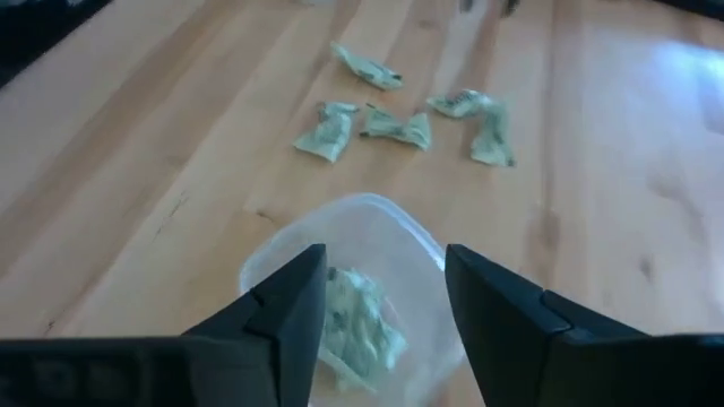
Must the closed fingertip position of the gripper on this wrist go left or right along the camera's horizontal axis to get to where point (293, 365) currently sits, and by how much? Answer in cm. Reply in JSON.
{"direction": "left", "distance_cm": 2.3}

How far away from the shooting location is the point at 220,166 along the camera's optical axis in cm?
23.4

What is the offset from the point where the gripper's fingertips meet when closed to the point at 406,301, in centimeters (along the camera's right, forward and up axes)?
(1.5, 8.6, -3.4)

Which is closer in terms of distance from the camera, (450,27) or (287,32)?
(287,32)

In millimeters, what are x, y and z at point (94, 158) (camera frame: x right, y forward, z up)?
(-163, 225, 27)

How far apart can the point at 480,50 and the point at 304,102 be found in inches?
6.79

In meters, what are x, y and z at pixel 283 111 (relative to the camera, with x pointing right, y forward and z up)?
(-0.054, 0.264, 0.065)

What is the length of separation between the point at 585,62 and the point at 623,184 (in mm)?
139

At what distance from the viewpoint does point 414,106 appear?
28.3 centimetres

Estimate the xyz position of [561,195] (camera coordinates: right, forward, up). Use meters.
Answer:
(0.142, 0.258, 0.005)

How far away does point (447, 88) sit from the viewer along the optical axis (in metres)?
0.298

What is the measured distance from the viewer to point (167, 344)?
0.036 meters

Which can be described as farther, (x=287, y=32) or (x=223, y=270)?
(x=287, y=32)

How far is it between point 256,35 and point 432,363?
0.275m

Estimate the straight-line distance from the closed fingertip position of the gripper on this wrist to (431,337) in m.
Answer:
0.101

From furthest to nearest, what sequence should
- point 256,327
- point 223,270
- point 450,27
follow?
point 450,27 > point 223,270 > point 256,327

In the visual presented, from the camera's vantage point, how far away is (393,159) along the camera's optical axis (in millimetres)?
254

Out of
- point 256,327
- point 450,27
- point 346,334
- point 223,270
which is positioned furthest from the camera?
point 450,27

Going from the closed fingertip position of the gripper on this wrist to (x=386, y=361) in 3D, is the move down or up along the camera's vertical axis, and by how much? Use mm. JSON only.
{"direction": "down", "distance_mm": 56}

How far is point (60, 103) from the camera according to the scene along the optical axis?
242 millimetres

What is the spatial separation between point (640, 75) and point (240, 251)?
38.8 centimetres

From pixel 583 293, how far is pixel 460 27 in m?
0.254

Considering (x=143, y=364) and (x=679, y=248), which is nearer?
(x=143, y=364)

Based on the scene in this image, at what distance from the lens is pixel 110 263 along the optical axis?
195 millimetres

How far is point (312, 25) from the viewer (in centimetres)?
31.8

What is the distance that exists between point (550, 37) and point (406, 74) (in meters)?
0.167

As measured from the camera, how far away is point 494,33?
0.347 meters
